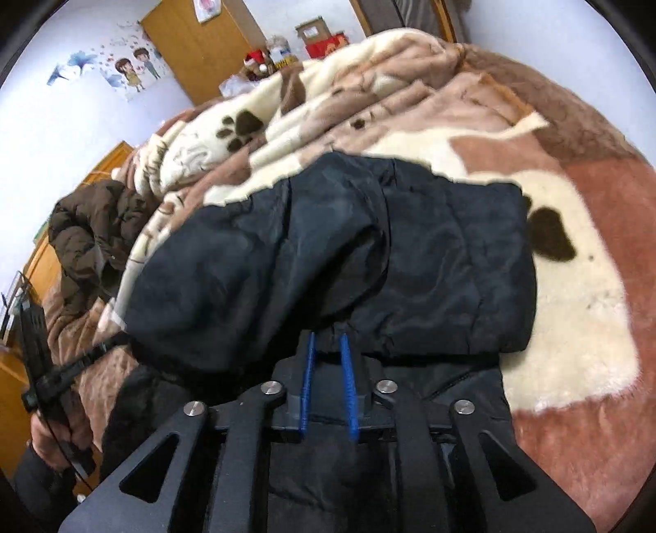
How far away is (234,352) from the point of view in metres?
0.17

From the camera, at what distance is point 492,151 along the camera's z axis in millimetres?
271

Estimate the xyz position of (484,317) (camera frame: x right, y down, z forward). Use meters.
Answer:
(0.110, 0.029, 0.149)

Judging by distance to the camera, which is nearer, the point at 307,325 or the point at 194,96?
the point at 307,325

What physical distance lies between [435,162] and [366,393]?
34.5cm

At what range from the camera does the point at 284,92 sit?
528 mm

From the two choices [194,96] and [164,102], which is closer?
[164,102]

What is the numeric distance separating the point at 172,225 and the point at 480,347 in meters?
0.69

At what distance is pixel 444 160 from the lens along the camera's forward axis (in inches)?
12.10

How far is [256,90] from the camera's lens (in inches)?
20.85

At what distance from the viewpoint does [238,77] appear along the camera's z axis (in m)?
1.44

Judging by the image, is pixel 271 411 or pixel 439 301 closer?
pixel 271 411

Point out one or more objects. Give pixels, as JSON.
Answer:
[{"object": "brown puffy coat", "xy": [94, 230]}]

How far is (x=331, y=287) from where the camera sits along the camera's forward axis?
0.19m

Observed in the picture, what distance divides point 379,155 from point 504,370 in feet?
1.17

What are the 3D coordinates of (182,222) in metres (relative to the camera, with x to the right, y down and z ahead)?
(-0.369, -0.137, 0.562)

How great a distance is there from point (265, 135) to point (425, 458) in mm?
665

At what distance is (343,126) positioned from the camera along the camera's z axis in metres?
0.48
